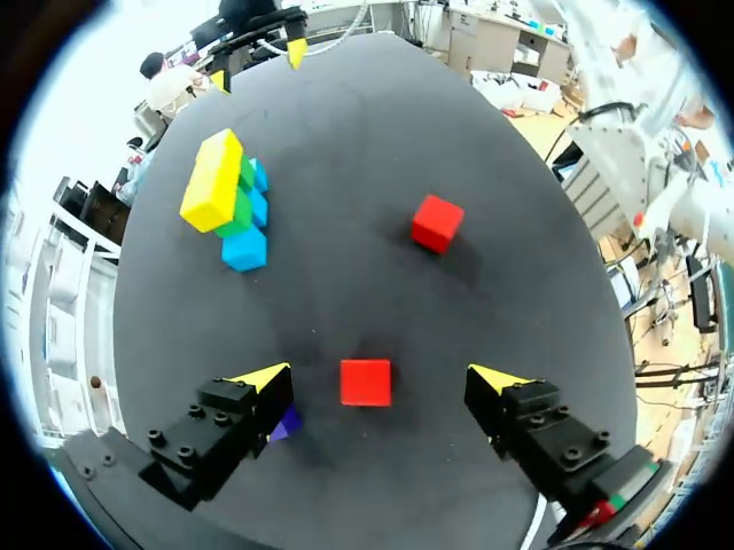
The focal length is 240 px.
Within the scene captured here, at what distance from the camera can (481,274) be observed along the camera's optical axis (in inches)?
7.40

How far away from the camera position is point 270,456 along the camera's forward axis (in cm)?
15.1

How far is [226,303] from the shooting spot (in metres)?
0.20

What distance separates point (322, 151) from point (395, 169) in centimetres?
9.0

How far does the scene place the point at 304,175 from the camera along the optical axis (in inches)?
9.27

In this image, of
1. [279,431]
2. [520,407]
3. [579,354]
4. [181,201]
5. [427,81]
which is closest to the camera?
[520,407]

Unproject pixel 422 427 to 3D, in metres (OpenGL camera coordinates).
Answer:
(0.033, -0.110, -0.154)

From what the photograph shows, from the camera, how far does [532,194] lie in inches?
8.28

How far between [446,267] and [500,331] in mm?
69

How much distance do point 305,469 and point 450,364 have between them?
14.7cm

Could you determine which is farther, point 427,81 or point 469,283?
point 427,81

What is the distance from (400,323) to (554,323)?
0.454ft

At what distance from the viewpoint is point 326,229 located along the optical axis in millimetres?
211

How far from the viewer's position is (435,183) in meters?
0.22

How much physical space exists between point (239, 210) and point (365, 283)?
4.75 inches

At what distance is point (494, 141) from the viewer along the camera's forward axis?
23.7 centimetres

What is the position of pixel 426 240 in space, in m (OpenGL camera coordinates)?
(0.038, 0.032, -0.188)

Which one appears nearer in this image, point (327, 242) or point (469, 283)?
point (469, 283)

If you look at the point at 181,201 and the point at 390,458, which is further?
the point at 181,201

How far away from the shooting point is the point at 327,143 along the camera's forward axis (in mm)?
250

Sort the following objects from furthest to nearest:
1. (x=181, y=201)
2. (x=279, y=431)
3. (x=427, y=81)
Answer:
(x=427, y=81) → (x=181, y=201) → (x=279, y=431)

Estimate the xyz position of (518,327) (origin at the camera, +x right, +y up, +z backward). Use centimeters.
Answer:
(11.5, -3.8, -17.1)

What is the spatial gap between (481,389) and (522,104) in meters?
2.19
